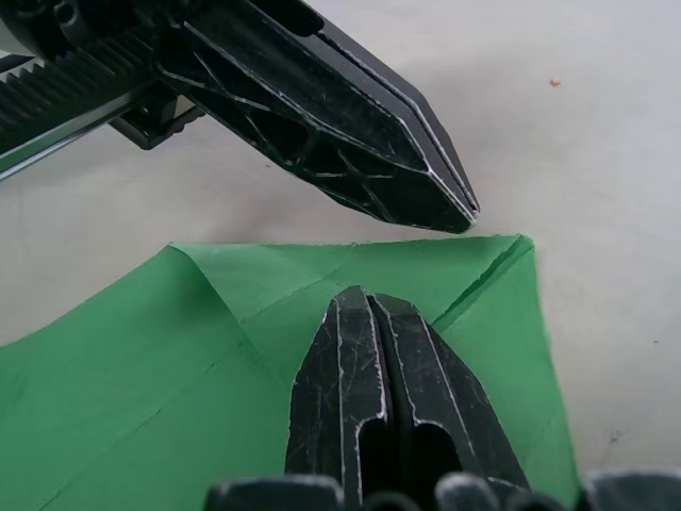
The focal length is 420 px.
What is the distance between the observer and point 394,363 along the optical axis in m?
0.067

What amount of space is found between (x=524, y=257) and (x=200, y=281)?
3.60 inches

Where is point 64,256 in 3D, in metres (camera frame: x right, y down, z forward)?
(-0.092, 0.001, 0.138)

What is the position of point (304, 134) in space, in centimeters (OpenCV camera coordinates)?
(-0.8, -2.5, 8.8)

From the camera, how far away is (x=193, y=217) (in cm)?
14.4

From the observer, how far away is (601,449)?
0.088 metres

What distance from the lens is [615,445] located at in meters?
0.089

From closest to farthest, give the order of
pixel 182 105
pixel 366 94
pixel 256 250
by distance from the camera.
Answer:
1. pixel 366 94
2. pixel 182 105
3. pixel 256 250

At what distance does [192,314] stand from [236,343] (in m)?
0.017

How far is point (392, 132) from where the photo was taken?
0.085m

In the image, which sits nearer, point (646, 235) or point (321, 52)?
point (321, 52)

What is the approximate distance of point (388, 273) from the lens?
0.375 ft

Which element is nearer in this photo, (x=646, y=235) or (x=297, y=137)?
(x=297, y=137)

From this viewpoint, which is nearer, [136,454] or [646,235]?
[136,454]

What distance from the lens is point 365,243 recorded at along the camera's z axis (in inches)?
5.01

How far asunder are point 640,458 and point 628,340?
1.10 inches

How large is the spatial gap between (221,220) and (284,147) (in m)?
0.059

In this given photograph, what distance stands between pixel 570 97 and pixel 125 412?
0.188 meters

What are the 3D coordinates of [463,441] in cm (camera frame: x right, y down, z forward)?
(1.7, 2.5, 5.7)

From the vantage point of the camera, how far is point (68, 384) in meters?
0.107

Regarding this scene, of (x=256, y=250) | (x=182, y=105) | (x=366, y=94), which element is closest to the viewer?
(x=366, y=94)

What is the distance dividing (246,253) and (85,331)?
49 millimetres

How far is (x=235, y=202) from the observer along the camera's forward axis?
146mm
